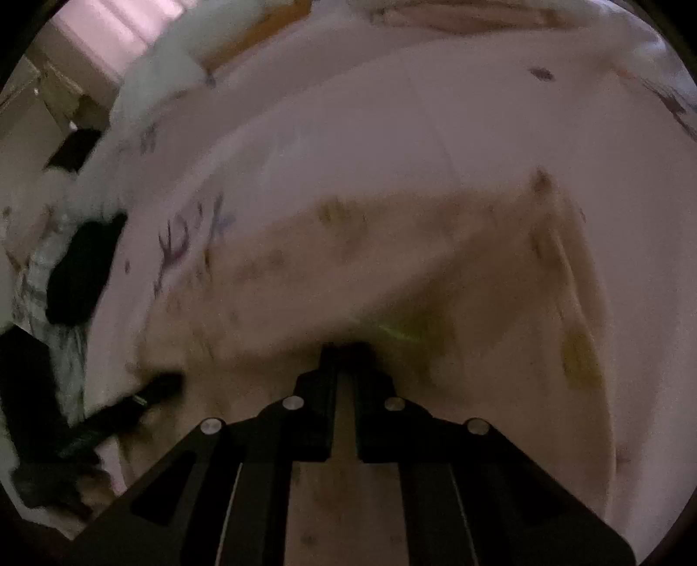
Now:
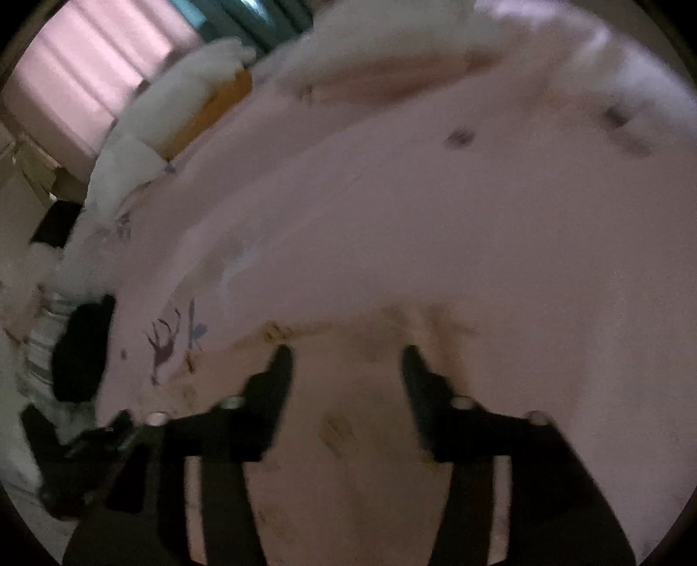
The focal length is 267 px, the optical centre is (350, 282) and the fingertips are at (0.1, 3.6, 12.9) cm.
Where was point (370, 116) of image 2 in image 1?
[448, 38]
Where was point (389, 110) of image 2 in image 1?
[467, 38]
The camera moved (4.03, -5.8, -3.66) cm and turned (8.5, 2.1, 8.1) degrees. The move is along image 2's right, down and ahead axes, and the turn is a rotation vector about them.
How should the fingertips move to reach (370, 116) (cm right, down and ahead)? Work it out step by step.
Match in image 1: (448, 38)
Lens distortion: too large to triangulate
Depth ≈ 26.0 cm
Right of the camera ≈ 2.2 cm
Down from the camera ≈ -18.8 cm
Offset = (right, down, depth) − fingertips = (2.2, -18.8, 26.0) − (0.1, 3.6, 12.9) = (2.1, -22.4, 13.1) cm
If I closed now, would that point be between the fingertips? no
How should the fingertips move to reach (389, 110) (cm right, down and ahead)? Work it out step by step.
Match in image 1: (467, 38)
Lens distortion: too large to triangulate
Depth ≈ 25.1 cm
Right of the camera ≈ 4.4 cm
Down from the camera ≈ -19.1 cm
Offset = (right, down, depth) − fingertips = (4.4, -19.1, 25.1) − (0.1, 3.6, 12.9) = (4.3, -22.7, 12.2) cm
If I closed now, would that point be between the fingertips? no
